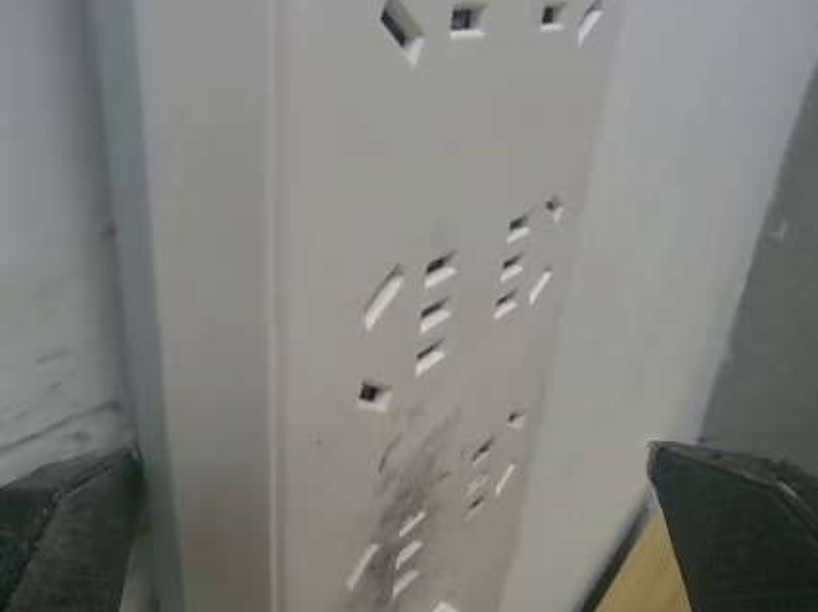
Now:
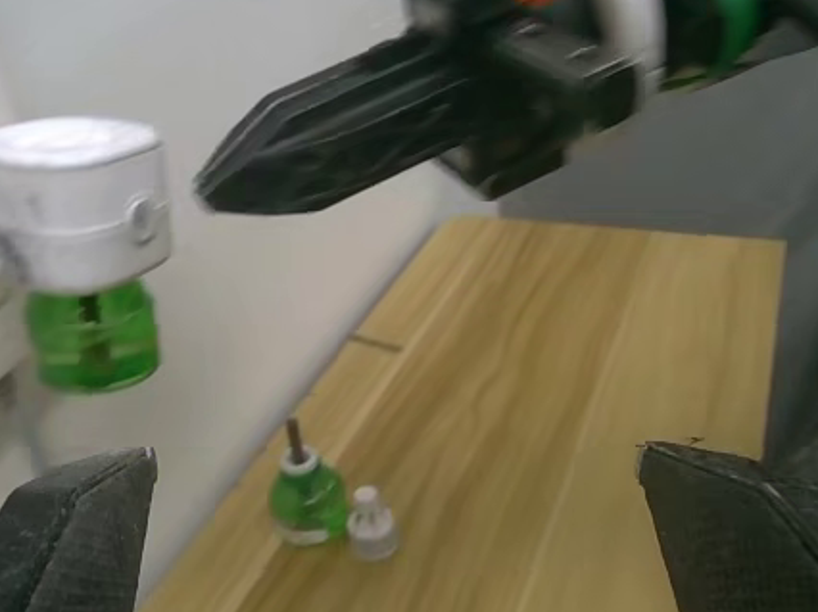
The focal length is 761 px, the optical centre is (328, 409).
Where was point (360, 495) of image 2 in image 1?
out of view
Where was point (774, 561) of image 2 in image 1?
on the gripper
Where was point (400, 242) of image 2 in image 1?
[636, 508]
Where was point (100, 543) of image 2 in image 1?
on the gripper
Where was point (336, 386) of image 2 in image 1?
out of view
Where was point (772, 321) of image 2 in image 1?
out of view
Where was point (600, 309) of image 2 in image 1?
out of view
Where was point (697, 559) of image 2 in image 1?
on the gripper
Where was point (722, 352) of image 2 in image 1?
out of view
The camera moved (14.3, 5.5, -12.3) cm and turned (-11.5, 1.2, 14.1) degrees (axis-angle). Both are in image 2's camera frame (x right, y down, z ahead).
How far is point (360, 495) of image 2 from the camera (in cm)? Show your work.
Match in image 1: out of view, so can't triangulate
Depth by eye ≈ 40.9 cm
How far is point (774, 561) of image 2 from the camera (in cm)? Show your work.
Match in image 1: it moves with the camera, so can't triangulate
Depth by eye ≈ 7.3 cm
